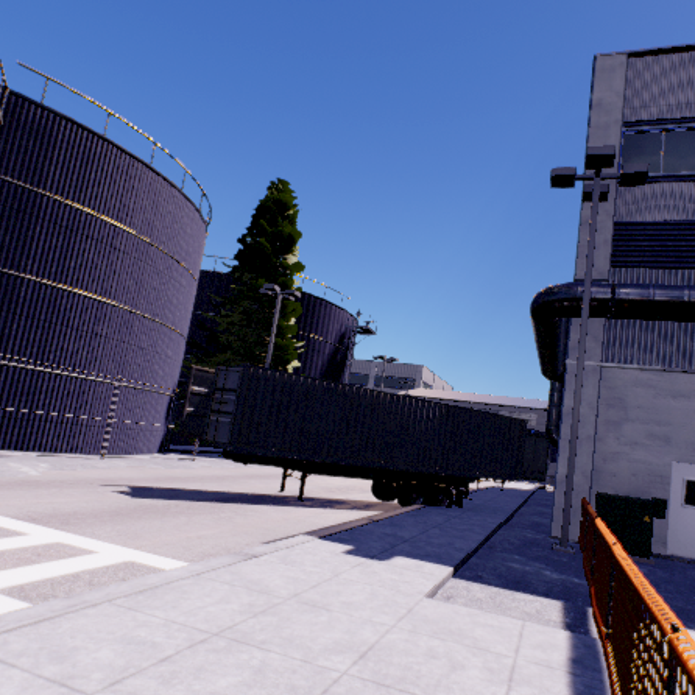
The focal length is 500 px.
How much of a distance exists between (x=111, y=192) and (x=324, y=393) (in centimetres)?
1294

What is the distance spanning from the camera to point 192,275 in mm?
26823

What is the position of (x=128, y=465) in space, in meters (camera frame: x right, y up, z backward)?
(-8.11, -4.52, -19.45)

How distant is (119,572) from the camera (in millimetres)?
6685

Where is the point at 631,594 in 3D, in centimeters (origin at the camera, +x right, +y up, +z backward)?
(217, -189, -348)

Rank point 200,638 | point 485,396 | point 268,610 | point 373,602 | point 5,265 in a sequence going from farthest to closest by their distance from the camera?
1. point 485,396
2. point 5,265
3. point 373,602
4. point 268,610
5. point 200,638

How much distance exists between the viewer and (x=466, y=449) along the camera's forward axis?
1721 cm

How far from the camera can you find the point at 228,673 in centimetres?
370

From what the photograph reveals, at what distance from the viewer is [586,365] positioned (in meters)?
13.8

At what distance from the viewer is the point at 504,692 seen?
3.74m

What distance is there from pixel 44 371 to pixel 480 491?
2036cm

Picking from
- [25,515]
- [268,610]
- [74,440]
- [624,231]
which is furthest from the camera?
[74,440]

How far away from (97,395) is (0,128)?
9710 millimetres

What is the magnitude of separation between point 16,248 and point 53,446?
713cm

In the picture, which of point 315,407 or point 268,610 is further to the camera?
point 315,407

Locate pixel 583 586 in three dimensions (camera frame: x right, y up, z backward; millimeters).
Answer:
(4149, -4218, -8084)

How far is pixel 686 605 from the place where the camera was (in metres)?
7.56

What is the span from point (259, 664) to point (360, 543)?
5279 mm

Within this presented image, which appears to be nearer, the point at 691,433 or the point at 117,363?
the point at 691,433

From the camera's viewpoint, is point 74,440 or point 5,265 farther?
point 74,440

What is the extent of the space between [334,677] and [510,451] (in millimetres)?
15666

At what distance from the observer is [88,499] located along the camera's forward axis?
11.7m

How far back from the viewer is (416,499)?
16.1 meters
